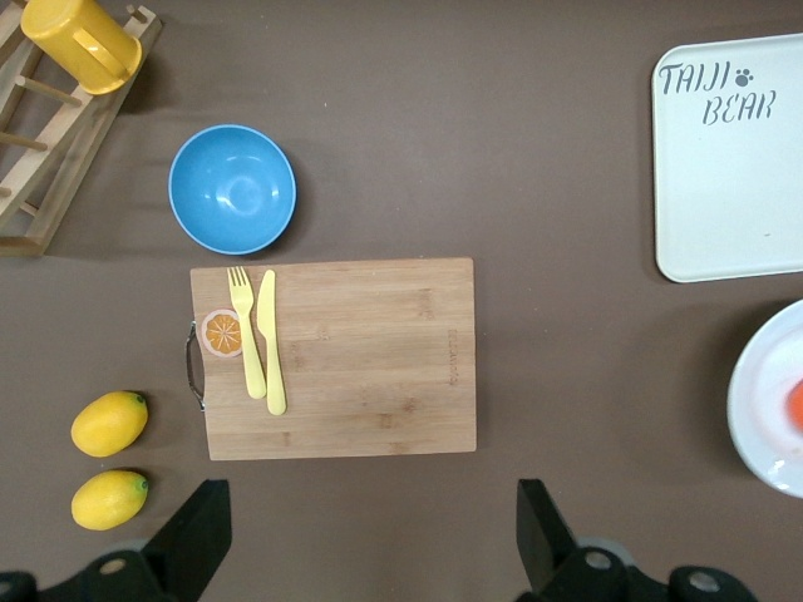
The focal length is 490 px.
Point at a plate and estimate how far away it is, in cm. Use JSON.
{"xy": [768, 370], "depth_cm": 59.0}
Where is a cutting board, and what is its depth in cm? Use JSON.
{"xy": [378, 332], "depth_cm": 57.2}
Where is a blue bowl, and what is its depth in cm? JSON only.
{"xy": [232, 182], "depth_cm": 54.9}
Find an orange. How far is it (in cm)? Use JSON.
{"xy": [221, 339], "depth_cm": 57.0}
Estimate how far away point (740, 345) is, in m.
0.591
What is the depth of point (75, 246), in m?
0.571
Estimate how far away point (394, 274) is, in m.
0.563
